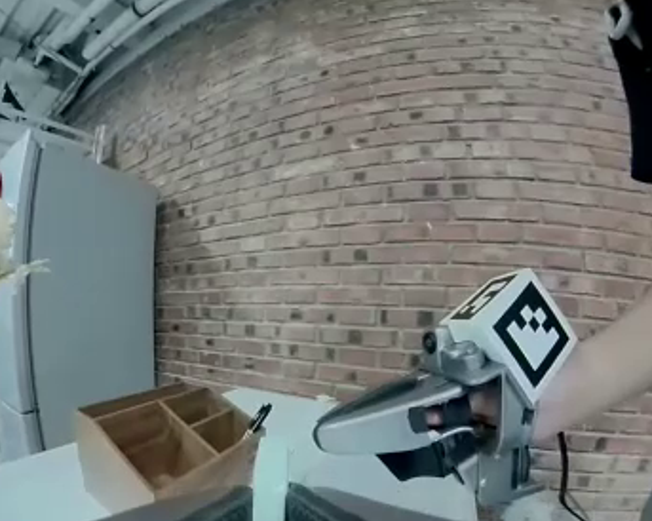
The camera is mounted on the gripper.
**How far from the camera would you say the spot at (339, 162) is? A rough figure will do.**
93 cm

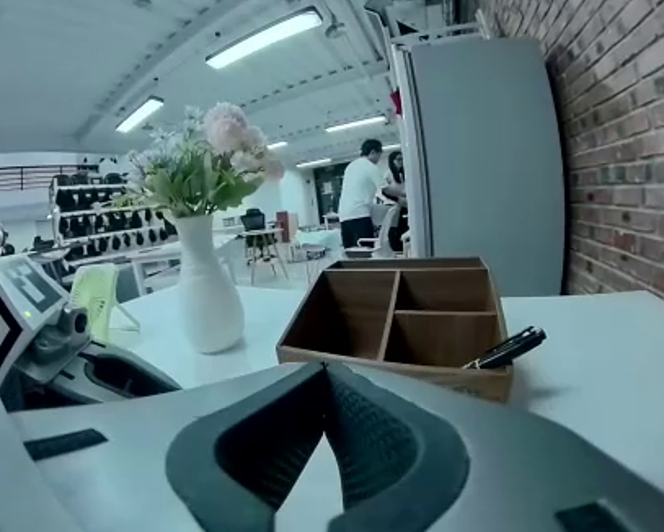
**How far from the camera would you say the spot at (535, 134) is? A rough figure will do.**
63 cm

